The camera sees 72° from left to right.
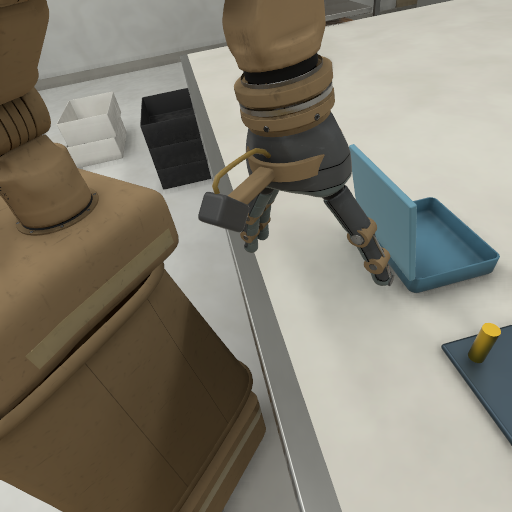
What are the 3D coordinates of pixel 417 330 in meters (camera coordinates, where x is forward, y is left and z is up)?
(0.416, -0.192, -0.089)

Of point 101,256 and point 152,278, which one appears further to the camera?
point 152,278

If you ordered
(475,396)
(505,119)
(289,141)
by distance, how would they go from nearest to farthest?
(289,141) < (475,396) < (505,119)

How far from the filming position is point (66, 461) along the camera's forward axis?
0.542 meters

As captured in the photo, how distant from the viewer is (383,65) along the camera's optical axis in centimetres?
111.8

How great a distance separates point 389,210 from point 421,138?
0.442 m

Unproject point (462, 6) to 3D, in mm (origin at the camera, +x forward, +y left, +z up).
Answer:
(1552, -917, 1108)

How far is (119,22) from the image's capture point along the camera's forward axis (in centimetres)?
449.3

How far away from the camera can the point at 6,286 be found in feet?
1.383

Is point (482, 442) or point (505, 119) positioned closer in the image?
point (482, 442)

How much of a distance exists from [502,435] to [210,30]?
556.5 centimetres

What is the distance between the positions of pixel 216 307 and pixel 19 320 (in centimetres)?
118.0

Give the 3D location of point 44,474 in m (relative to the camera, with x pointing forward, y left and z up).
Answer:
(0.522, 0.316, -0.326)

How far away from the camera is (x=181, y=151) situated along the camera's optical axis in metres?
2.249

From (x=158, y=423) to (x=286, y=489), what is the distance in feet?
1.898

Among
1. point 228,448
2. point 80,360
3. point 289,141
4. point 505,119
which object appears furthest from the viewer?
point 228,448

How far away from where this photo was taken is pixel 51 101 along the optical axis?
4288mm

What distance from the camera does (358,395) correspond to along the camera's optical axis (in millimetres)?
369

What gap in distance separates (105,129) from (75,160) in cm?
36.5

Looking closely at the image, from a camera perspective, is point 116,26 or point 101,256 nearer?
point 101,256

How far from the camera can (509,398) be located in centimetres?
34.1

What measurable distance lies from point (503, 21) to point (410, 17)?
37.5 centimetres

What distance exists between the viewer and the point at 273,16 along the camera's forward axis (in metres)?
0.172
